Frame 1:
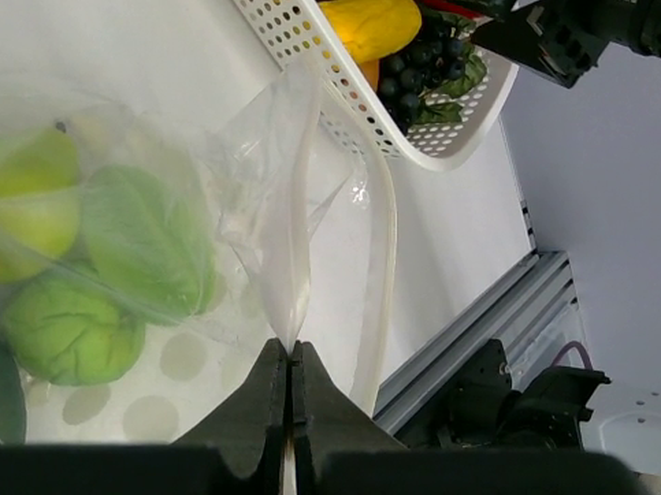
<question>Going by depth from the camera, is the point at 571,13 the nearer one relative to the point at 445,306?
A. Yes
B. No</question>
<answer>A.</answer>
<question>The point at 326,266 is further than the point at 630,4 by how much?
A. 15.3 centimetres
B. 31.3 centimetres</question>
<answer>A.</answer>
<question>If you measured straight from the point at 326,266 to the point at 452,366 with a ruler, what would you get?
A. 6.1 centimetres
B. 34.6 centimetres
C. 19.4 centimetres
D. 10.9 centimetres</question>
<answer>C.</answer>
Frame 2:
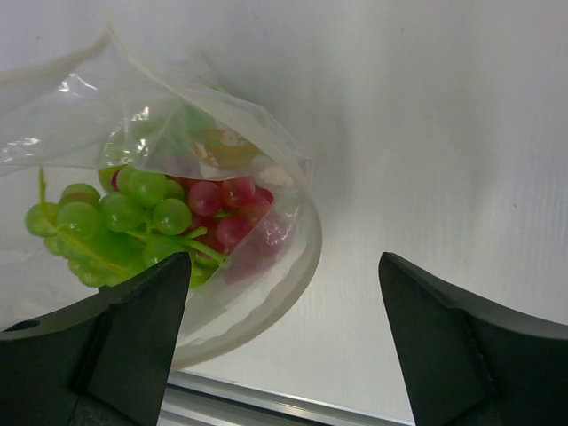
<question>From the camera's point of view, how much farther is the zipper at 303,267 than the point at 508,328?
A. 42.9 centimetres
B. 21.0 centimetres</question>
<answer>B.</answer>
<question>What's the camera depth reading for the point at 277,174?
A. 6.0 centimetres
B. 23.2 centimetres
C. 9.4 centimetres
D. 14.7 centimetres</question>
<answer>B.</answer>
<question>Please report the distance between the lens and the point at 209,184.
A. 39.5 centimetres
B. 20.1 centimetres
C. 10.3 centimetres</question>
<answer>B.</answer>
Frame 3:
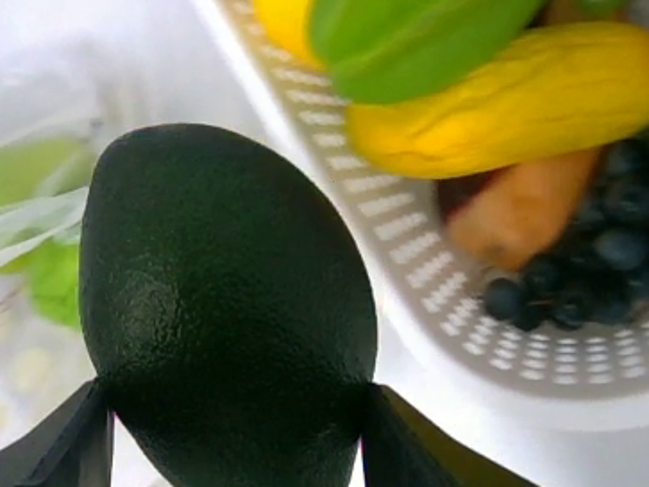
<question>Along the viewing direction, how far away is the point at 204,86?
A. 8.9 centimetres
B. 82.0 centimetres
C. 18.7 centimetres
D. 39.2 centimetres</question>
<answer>D.</answer>
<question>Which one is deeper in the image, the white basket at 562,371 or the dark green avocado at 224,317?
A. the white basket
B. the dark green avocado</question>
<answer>A.</answer>
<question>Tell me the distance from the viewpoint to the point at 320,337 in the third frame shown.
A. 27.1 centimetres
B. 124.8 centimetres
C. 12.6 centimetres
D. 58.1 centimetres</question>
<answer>C.</answer>
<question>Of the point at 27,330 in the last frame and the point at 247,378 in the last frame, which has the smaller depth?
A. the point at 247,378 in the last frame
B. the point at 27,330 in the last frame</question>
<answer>A.</answer>
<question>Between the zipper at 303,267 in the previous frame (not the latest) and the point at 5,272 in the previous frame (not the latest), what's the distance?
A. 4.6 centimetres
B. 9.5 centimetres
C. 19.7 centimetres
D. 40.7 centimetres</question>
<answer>D.</answer>
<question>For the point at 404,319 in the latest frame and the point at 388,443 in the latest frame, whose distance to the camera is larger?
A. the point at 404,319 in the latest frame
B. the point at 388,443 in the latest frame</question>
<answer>A.</answer>
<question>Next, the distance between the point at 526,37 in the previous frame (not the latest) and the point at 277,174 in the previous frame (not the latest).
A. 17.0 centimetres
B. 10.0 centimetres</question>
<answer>A.</answer>
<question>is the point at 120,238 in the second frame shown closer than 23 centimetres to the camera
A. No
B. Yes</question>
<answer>B.</answer>
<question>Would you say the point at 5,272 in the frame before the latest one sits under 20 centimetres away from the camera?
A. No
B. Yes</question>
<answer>A.</answer>
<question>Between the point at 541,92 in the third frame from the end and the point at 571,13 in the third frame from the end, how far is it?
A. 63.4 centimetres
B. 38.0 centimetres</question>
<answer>B.</answer>
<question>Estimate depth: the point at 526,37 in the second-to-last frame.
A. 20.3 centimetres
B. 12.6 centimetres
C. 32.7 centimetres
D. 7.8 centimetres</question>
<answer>A.</answer>
